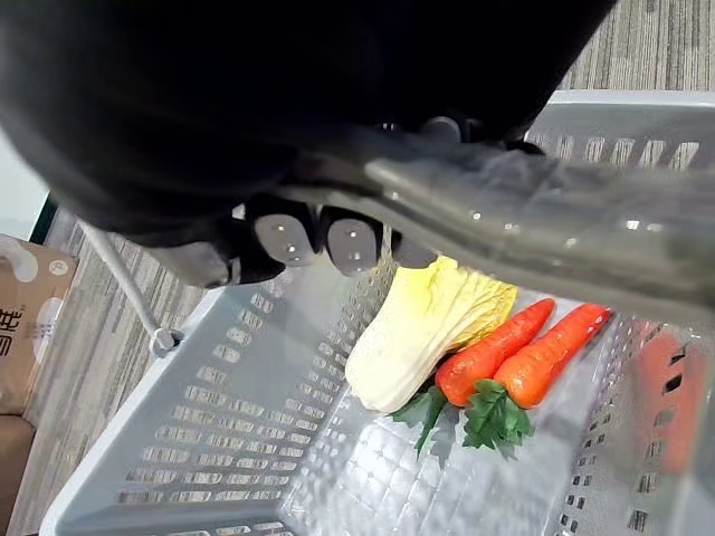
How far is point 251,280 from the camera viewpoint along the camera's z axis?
10.0 cm

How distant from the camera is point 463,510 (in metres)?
0.282

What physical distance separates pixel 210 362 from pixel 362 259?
0.162 metres

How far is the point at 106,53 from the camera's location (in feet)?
0.139

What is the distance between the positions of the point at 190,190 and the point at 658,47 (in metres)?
0.857

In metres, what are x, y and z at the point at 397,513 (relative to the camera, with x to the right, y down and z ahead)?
(0.043, 0.205, 0.298)

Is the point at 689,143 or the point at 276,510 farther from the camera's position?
the point at 276,510

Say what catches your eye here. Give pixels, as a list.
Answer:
- pale yellow cabbage [425, 328]

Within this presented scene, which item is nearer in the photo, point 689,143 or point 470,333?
point 689,143

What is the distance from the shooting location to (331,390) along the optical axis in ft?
1.078

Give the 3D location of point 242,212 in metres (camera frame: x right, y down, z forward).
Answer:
(-0.031, -0.020, 0.099)

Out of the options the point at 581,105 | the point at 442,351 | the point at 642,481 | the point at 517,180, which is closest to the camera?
the point at 517,180

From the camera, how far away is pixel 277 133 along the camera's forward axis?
0.197 ft

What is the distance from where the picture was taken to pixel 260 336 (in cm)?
24.1

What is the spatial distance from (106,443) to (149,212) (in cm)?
17.7

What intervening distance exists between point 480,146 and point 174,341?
0.617 ft

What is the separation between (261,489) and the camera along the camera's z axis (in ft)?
1.003

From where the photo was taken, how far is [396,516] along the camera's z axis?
0.300 m
